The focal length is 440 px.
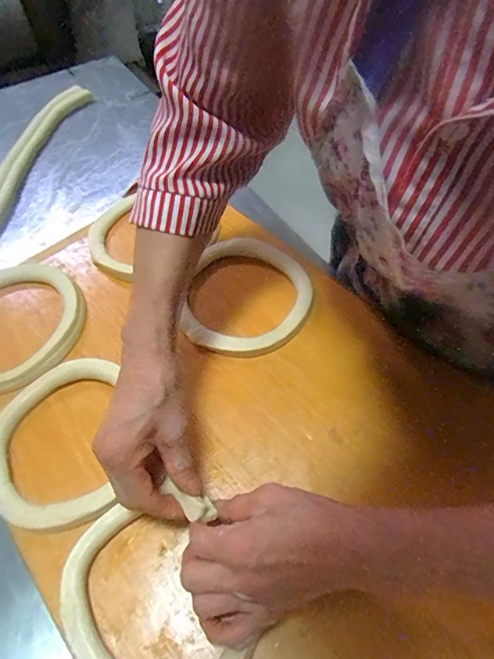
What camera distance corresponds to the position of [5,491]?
403 millimetres

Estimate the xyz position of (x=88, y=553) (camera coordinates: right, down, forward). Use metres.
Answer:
(-0.128, 0.179, 0.369)

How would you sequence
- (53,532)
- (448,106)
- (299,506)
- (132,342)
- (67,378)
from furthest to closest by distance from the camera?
1. (67,378)
2. (53,532)
3. (132,342)
4. (299,506)
5. (448,106)

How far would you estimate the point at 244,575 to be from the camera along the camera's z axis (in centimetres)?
30.0

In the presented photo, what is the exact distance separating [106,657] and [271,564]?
14.7cm

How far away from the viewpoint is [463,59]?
19.2 centimetres

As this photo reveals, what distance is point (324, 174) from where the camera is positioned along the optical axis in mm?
300

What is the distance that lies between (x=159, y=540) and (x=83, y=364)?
0.187m

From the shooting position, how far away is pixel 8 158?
2.145ft

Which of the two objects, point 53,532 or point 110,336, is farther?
point 110,336

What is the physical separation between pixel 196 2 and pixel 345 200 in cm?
16.5

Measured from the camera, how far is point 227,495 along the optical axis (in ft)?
1.305

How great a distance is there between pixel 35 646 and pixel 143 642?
0.087m

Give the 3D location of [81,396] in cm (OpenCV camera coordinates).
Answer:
(-16.7, 6.7, 45.3)

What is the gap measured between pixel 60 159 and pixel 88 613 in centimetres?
61.6

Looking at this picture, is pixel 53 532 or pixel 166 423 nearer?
pixel 166 423

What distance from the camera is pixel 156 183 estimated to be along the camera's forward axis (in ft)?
1.125

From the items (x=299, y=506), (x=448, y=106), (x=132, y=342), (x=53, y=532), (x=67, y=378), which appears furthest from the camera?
(x=67, y=378)

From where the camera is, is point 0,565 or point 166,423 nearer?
point 166,423

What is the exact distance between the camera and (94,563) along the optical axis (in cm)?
37.4

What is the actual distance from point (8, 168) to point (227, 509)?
1.917ft

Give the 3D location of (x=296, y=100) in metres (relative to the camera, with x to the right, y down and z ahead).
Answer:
(0.032, -0.146, 0.272)

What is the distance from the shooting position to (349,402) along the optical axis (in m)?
0.434
